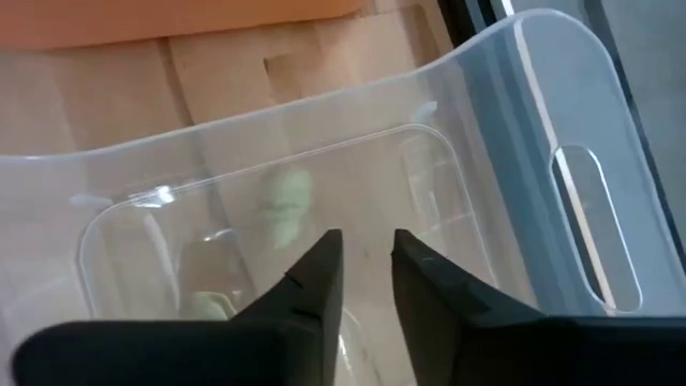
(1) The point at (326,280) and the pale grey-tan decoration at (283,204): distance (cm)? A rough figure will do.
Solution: Around 9 cm.
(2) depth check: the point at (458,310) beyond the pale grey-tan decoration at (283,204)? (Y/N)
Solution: N
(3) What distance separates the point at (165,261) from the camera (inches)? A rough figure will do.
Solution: That's 6 in.
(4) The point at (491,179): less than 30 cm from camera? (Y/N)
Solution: Y
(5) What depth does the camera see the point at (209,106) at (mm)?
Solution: 159 mm or so.
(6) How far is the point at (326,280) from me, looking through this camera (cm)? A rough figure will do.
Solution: About 7 cm.
